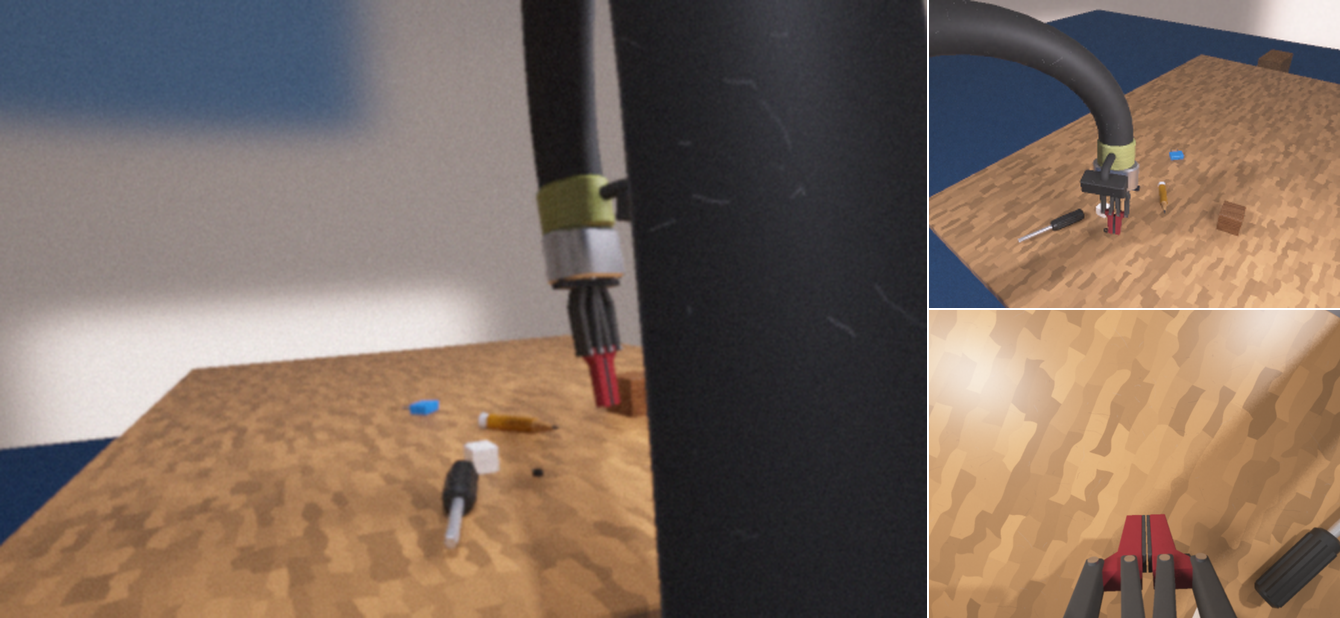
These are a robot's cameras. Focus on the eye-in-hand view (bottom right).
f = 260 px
| the screwdriver @ column 1304, row 560 target offset from fingertips (metres) | 0.125 to the right, 0.052 down, 0.034 forward |
